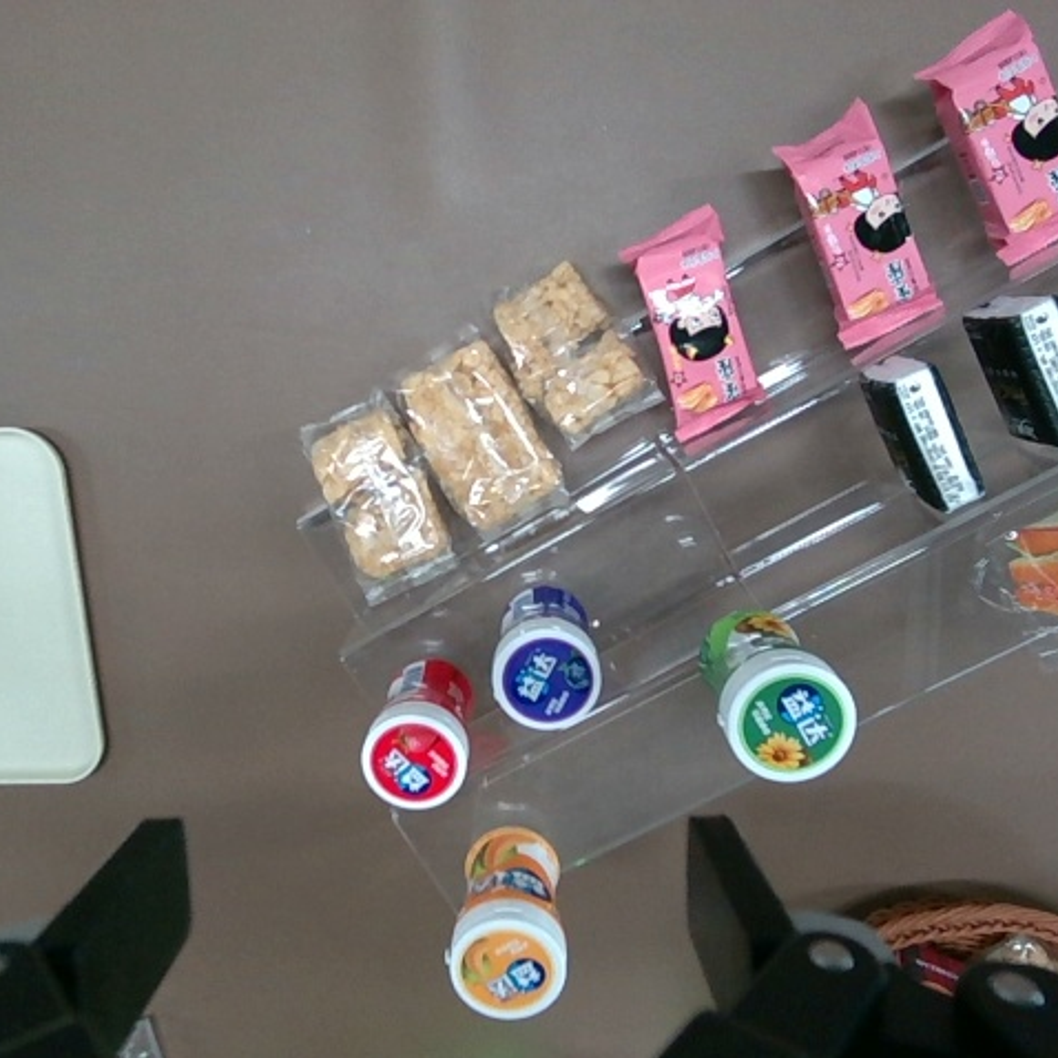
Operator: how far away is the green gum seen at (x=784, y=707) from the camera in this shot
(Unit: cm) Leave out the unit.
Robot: 35.9
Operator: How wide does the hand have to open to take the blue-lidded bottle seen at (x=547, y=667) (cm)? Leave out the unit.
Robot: 5.2
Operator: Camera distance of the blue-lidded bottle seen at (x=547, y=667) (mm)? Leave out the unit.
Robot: 428
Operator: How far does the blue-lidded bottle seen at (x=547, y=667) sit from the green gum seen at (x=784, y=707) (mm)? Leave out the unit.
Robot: 118
